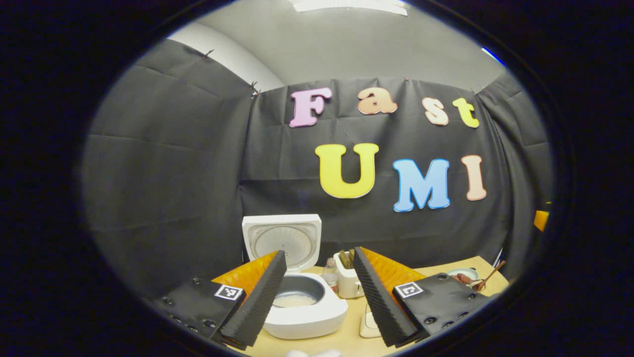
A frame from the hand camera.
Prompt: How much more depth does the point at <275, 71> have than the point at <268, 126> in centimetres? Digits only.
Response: 108.6

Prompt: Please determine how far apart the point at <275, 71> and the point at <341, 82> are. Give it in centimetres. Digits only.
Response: 203.5

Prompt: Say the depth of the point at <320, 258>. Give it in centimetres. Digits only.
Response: 87.3

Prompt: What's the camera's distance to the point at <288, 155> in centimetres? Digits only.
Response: 96.4

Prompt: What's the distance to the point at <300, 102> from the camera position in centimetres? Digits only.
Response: 100.1

